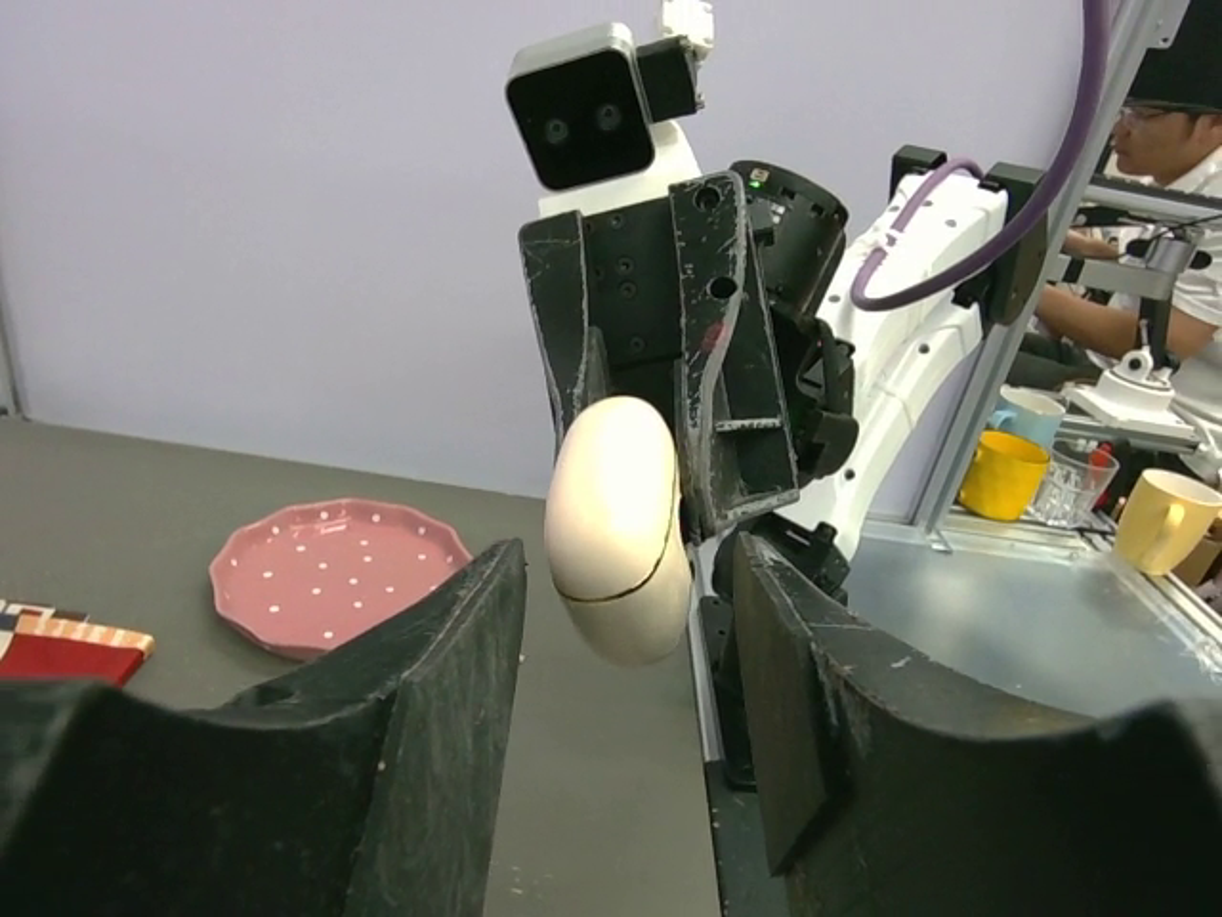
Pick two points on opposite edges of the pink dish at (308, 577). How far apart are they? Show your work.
True size ≈ 18.9 cm
Edge pixels: (226, 618), (429, 517)
Apparent size = √((429 − 226)² + (618 − 517)²) = 227 px
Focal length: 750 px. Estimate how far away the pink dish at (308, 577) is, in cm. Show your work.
Distance from the camera = focal length × true size ÷ apparent size = 750 × 18.9 ÷ 227 = 62.4 cm
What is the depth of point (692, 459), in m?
0.161
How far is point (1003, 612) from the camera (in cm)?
73.9
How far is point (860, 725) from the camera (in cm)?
6.6
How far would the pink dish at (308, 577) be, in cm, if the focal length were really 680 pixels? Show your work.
Distance from the camera = focal length × true size ÷ apparent size = 680 × 18.9 ÷ 227 = 56.6 cm
